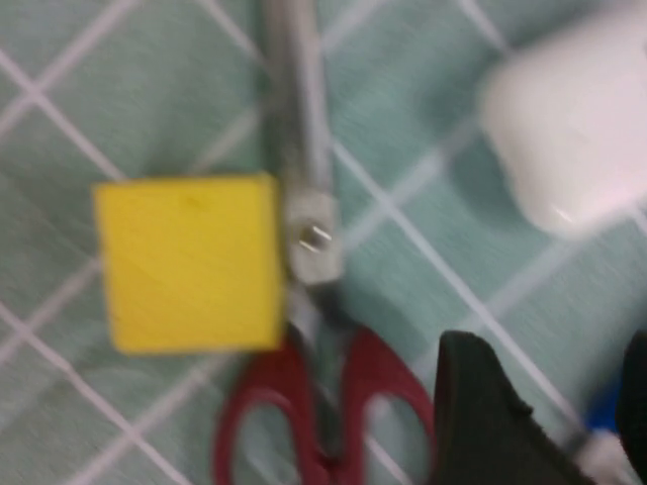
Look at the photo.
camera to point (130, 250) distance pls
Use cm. around 12.9 cm
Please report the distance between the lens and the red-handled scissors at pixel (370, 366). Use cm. around 16.2 cm
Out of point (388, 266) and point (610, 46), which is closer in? point (610, 46)
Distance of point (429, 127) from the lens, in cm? around 16.0 cm
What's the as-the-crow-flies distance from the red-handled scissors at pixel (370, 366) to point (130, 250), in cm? around 6.9 cm
